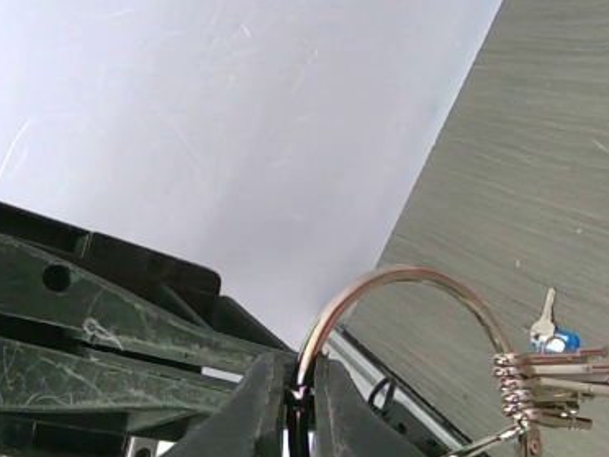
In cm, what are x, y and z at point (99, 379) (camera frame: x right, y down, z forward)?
(-5.4, 3.9, 16.5)

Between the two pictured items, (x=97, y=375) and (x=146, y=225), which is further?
(x=146, y=225)

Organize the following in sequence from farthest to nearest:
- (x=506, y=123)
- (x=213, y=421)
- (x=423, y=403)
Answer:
(x=506, y=123) → (x=423, y=403) → (x=213, y=421)

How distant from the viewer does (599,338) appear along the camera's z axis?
0.513 meters

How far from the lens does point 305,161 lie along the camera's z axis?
812mm

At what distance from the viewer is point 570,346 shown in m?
0.531

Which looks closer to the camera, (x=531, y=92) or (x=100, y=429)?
(x=100, y=429)

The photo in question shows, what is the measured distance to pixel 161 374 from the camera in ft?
0.547

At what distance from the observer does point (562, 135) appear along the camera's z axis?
634mm

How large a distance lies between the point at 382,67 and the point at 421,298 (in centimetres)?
29.5

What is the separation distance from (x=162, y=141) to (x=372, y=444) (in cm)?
68.8

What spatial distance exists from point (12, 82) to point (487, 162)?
1.661 ft

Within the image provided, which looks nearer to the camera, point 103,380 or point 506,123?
point 103,380

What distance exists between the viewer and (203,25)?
728mm

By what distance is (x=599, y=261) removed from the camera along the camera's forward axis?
542 millimetres

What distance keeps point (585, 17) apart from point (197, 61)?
409 millimetres

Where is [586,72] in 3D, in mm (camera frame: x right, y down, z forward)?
(274, -150, 637)

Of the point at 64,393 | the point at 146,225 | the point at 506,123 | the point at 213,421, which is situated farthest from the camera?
the point at 146,225

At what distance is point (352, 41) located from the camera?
797 mm

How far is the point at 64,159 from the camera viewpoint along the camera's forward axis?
708mm

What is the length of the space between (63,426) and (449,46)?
759 mm

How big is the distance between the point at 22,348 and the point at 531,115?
620 mm

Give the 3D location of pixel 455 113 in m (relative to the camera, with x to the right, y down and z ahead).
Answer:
(0.184, -0.138, 0.797)
